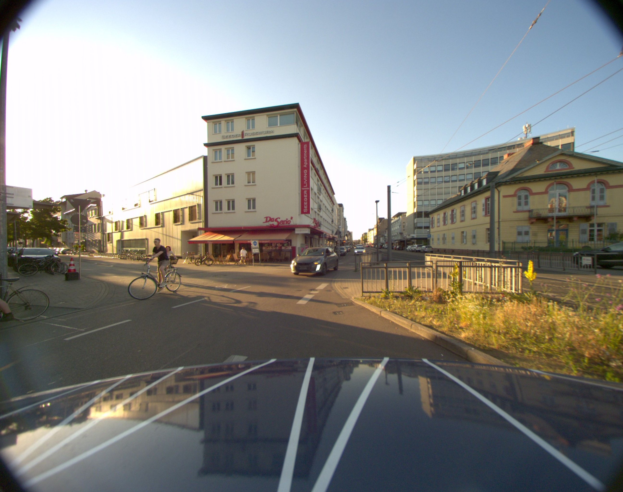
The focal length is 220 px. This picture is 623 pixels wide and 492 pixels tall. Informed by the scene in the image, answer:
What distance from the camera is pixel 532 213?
24.7m

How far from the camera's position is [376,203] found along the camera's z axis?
1552 centimetres

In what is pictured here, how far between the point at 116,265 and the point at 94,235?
41.5m

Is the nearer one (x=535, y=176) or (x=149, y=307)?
(x=149, y=307)

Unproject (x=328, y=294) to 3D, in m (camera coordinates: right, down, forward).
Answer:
(0.54, 1.55, 7.43)

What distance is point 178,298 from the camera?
7.20 metres

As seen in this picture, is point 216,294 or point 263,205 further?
point 263,205

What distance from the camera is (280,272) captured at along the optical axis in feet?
45.8

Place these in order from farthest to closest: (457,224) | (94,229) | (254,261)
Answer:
(94,229), (457,224), (254,261)

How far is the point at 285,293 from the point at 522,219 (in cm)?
3113

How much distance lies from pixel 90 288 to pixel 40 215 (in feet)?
126

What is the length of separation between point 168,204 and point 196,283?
994 inches

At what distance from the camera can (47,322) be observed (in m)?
5.24

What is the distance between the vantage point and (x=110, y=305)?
6.54m

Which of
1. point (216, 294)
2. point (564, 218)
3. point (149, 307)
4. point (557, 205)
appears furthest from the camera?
point (557, 205)

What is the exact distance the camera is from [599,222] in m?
22.5

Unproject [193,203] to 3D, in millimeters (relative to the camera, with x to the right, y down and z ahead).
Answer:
(-14119, -5382, 25963)

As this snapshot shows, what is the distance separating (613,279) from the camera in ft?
31.7

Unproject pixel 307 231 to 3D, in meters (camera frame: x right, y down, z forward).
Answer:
(-0.52, -1.65, 20.86)

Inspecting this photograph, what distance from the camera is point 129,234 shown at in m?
37.8

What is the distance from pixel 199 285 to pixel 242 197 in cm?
1567

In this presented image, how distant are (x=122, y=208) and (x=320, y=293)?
1883 inches

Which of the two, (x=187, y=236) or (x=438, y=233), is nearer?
(x=187, y=236)
